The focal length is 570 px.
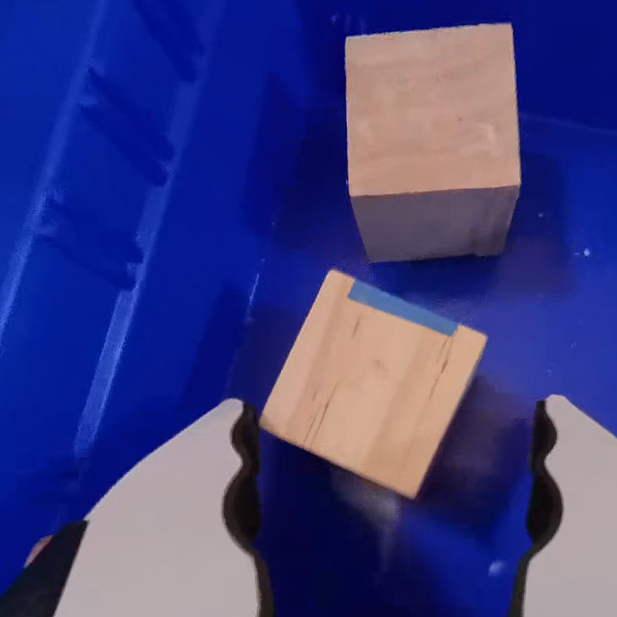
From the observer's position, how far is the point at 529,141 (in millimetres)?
173

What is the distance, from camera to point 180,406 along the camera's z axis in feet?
0.49

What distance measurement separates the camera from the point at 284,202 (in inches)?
7.29

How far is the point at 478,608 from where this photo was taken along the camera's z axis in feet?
0.44

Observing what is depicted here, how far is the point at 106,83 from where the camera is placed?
12.1 centimetres

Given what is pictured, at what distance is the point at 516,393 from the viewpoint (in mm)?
151

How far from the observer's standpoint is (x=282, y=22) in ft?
0.56

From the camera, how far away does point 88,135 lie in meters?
0.12

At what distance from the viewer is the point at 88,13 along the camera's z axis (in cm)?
11.7
